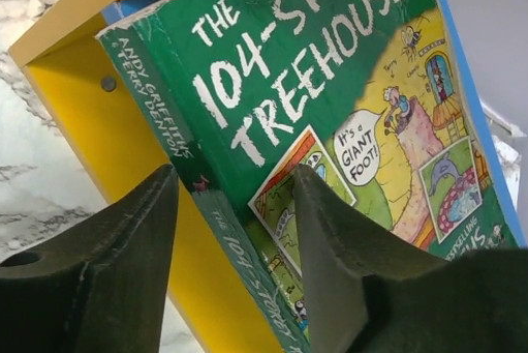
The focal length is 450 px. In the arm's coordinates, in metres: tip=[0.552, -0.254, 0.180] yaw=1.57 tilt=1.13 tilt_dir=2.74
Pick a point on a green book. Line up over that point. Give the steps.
Green book: pixel (290, 61)
Going straight down, the gripper lands at: (235, 174)
Offset right in the picture ≈ 0.010 m
Offset up in the picture ≈ 0.037 m
Picture right, in the arm's axes = (cos(yaw), sin(yaw)) = (cos(1.57), sin(1.57)) = (0.001, 1.000)
Picture up, in the arm's axes = (-sin(yaw), cos(yaw)) = (-1.000, 0.001)
Move = offset right * picture right + offset up * picture up = 0.010 * (0.001, 1.000) + 0.037 * (-1.000, 0.001) = (-0.037, 0.010) m
Target = tip + move = (0.552, -0.254) + (-0.037, 0.010) = (0.515, -0.244) m
Distance to move = sqrt((-0.037)^2 + 0.010^2) = 0.038 m
Already lined up (within 0.02 m)? 0.038 >= 0.02, so no
